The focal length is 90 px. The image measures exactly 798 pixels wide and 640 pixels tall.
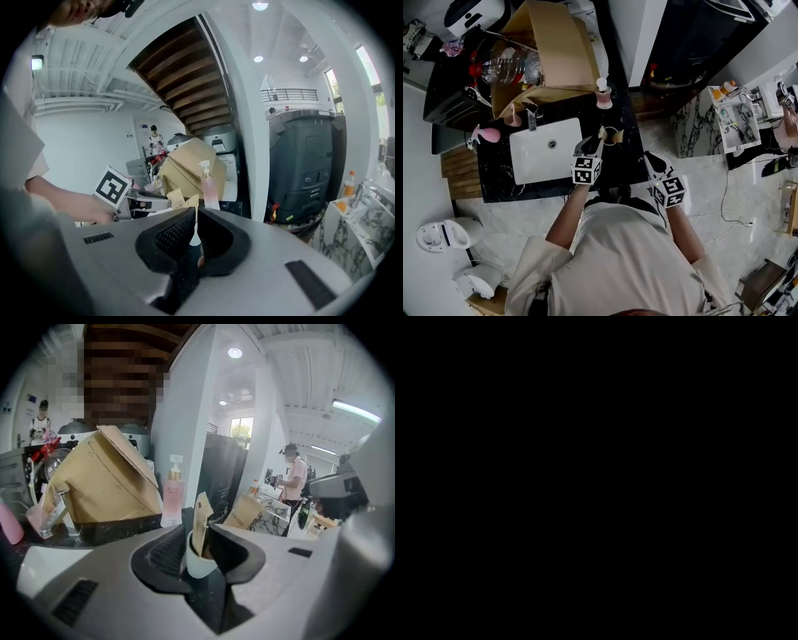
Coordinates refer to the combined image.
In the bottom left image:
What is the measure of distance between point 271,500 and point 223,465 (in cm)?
71.6

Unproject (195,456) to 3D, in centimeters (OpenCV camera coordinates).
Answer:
(-0.9, -17.3, 65.5)

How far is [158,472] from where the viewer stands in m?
1.391

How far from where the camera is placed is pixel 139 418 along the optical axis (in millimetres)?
1619

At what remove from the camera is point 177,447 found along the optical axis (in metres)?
0.827

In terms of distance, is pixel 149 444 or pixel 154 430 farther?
pixel 154 430

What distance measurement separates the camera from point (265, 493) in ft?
3.308

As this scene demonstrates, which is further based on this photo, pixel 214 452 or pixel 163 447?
pixel 163 447

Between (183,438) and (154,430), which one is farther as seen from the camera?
(154,430)

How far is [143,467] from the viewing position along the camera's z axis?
307 mm

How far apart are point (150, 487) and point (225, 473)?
820 millimetres

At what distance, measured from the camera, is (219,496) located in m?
1.033

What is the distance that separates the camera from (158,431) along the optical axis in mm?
1408

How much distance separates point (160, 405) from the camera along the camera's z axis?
1414 millimetres

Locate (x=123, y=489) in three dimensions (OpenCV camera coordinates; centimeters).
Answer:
(-24.2, 3.1, 25.6)

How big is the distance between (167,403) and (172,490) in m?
1.413

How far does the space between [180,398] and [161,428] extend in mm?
644
